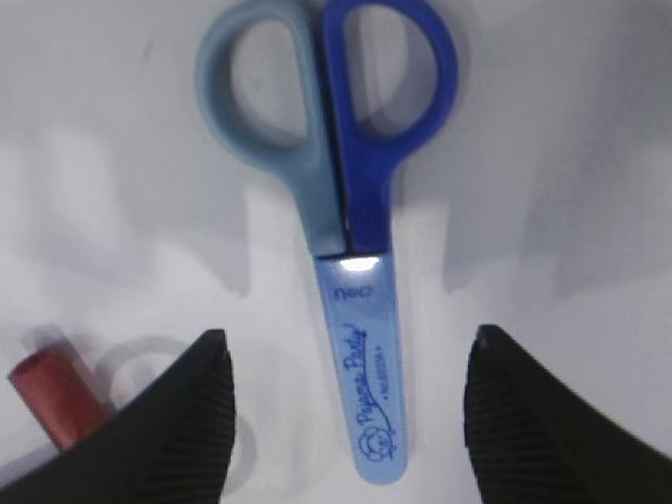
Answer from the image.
Between the blue scissors at <344, 207> and point <317, 493>, the more distant from the lens is point <317, 493>.
The distance from the camera to point <520, 418> is 89 mm.
Point <28, 358> appears at a camera distance of 150 mm.
Comparing how far point <311, 140> and point <383, 368> are from the camera, the farther is point <383, 368>.
From the viewpoint of this photo, point <671, 115> is 123 mm away.
From the viewpoint of this photo, point <362, 219> is 129 mm away.
